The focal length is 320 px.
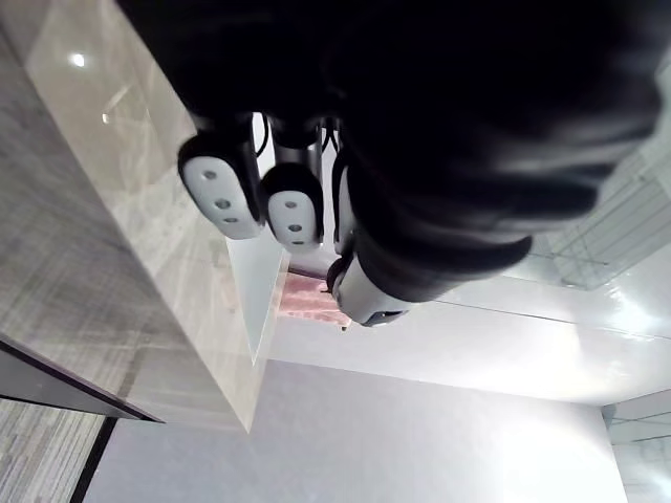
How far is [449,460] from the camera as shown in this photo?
1.301m

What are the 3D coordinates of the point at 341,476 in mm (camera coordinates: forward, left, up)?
(1276, 23, -855)

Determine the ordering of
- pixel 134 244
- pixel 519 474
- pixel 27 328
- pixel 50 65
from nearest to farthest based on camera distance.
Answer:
1. pixel 50 65
2. pixel 134 244
3. pixel 27 328
4. pixel 519 474

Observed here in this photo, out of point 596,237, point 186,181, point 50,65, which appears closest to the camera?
point 50,65

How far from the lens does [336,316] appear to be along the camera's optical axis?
3.597ft

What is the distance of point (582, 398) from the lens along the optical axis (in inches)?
54.79

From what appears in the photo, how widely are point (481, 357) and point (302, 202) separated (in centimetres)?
130.1

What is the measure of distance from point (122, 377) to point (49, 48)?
29.5 cm

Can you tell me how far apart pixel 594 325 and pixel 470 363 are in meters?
0.452

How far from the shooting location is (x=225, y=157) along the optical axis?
8.4 centimetres

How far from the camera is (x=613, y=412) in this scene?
1.423 m

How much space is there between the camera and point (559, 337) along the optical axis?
3.415ft

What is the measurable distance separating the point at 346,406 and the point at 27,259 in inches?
56.95

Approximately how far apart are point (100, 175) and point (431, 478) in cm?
152.9

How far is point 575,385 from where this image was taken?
1.293 meters

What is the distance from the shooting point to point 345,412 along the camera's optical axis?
4.603ft

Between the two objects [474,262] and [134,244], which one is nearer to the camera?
[474,262]

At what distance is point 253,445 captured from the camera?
1346 millimetres

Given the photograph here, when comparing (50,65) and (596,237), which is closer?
(50,65)

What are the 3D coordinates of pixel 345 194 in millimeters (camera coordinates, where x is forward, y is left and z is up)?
(79, 0, 17)

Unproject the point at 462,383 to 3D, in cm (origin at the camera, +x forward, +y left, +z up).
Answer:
(143.3, -52.1, -54.1)

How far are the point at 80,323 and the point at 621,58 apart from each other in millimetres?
240

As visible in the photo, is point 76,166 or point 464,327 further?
point 464,327
